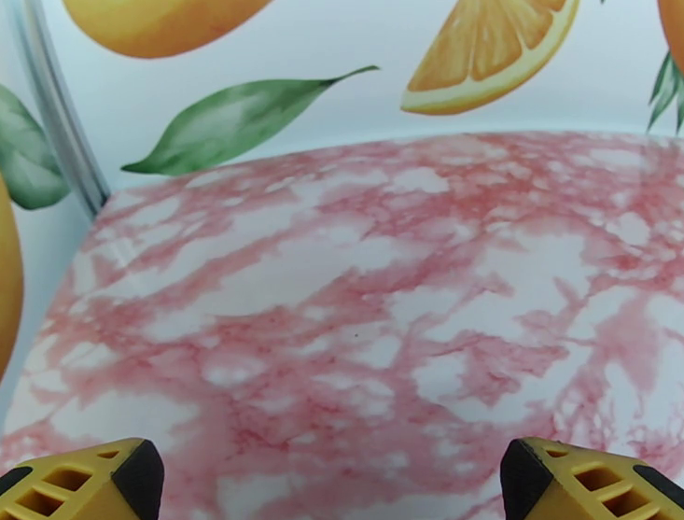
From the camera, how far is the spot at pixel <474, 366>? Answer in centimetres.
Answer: 19.3 centimetres
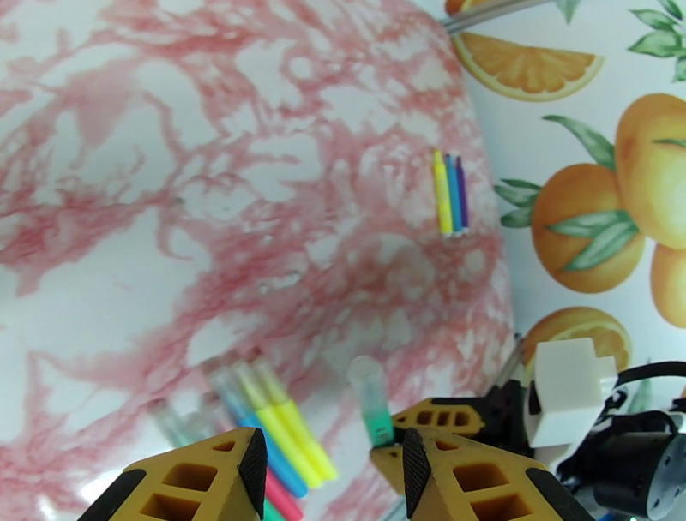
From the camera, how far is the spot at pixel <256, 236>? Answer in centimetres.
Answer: 25.7 centimetres
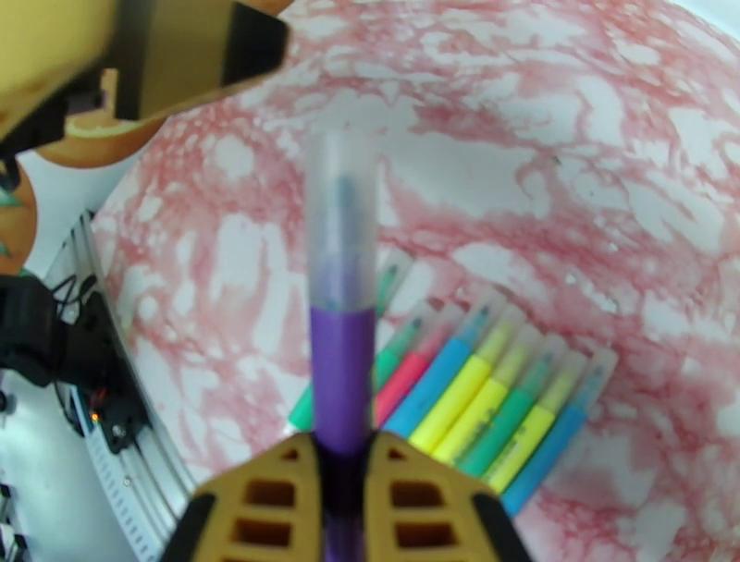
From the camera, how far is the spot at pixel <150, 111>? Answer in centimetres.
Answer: 11.0 centimetres
